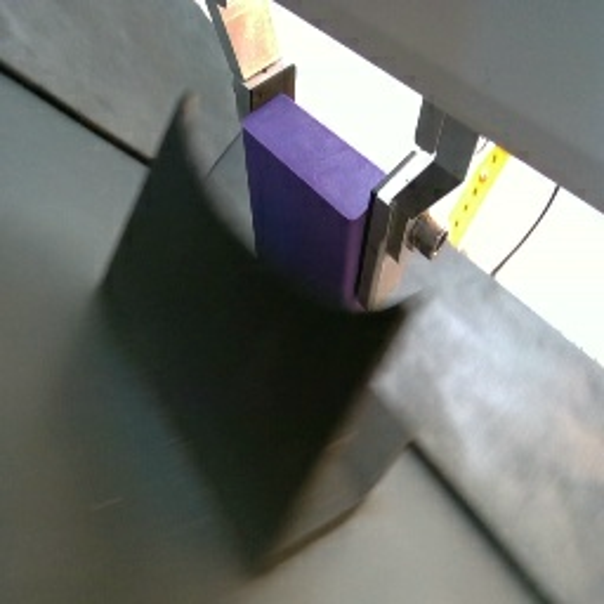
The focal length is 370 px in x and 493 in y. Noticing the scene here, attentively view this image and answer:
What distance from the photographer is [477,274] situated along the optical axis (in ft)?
1.34

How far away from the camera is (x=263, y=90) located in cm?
13.1

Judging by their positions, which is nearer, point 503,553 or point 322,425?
point 322,425

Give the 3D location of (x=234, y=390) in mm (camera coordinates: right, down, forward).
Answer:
(-20, 21, 121)

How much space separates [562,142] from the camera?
0.06m

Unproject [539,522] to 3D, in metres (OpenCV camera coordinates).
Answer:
(0.181, 0.121, 0.271)

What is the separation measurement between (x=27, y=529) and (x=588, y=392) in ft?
1.35

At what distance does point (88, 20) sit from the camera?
14.47 inches

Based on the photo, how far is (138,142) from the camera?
409 mm

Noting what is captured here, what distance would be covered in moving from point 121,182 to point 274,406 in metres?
0.27

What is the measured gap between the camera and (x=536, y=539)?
264mm

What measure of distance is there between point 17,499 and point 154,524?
1.24 inches

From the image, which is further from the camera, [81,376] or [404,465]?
[404,465]

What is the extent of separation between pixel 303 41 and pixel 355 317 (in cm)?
72.1

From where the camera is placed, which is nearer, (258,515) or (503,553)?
(258,515)

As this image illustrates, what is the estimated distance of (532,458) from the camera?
0.971ft

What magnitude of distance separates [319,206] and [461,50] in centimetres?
5.7

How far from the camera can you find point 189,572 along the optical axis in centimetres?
9.4

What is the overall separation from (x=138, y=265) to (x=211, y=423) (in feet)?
0.21

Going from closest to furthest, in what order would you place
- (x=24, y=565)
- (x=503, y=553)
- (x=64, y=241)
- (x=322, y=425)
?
(x=24, y=565), (x=322, y=425), (x=64, y=241), (x=503, y=553)

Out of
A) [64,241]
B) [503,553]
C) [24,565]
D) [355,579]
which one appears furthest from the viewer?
[503,553]

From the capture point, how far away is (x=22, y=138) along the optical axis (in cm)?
23.5

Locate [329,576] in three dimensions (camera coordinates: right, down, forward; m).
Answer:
(0.012, 0.071, 0.127)
